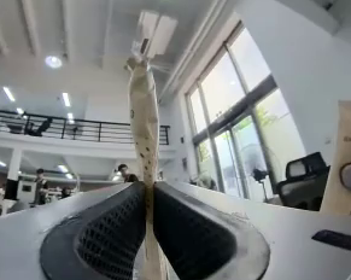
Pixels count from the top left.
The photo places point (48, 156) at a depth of 578 cm.
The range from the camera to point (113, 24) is 472 cm.
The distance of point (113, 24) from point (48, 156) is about 518 cm.
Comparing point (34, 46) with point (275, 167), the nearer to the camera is point (275, 167).
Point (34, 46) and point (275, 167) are 809 cm apart.
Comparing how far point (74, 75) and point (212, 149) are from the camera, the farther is point (74, 75).
